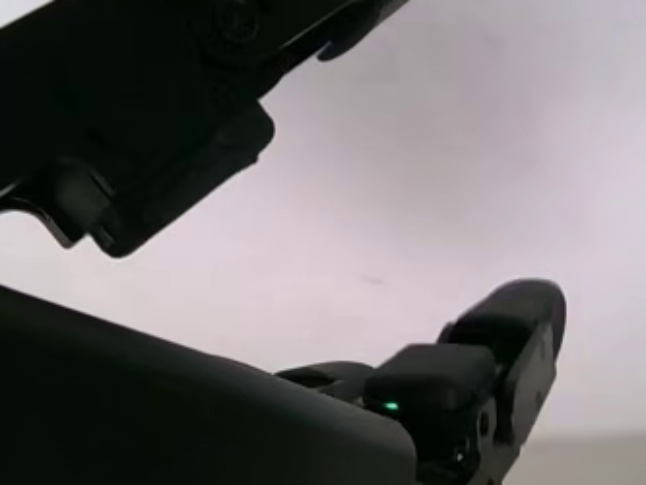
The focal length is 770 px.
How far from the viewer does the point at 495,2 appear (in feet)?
0.97

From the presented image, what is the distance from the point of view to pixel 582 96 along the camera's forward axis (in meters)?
0.34

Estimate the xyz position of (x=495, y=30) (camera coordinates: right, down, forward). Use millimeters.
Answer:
(70, -86, 307)

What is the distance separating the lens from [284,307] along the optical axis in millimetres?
460

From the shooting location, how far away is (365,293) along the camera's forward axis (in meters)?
0.45

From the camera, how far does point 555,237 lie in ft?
1.37

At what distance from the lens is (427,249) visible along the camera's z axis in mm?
420

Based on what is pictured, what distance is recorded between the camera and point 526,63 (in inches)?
12.63

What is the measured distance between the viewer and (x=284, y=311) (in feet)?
1.52

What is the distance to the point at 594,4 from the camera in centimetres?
29.6

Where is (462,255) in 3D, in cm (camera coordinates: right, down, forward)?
(7.8, 0.7, 42.6)
